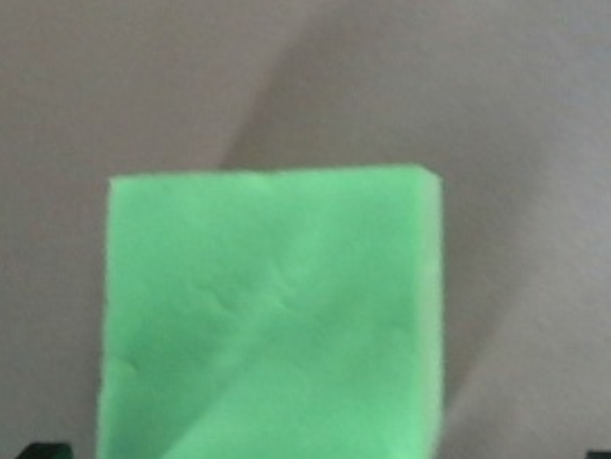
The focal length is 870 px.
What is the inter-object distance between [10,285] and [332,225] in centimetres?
11.4

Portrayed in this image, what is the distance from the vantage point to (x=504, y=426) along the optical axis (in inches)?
8.25

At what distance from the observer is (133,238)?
168 millimetres

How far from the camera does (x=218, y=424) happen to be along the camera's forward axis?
0.540 feet

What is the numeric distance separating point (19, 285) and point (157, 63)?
0.069 m

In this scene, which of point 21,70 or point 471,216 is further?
point 21,70

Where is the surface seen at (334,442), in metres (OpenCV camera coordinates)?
(0.006, 0.038, 0.160)

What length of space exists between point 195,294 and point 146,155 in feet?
0.241

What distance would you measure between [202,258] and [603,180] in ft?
0.326

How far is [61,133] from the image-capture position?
23.4cm

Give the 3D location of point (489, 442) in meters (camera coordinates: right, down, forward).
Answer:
(0.045, 0.051, 0.211)

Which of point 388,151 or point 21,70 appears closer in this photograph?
point 388,151

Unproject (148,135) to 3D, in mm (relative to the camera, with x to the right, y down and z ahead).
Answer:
(-40, -25, 228)

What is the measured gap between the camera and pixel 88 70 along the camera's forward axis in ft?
0.759

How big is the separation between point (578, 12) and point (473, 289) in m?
0.072

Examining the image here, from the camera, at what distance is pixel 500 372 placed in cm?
21.0

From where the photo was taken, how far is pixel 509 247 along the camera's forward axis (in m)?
0.208

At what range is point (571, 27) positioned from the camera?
0.667 feet

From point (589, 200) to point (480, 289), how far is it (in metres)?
0.034

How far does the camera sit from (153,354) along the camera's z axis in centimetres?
16.7
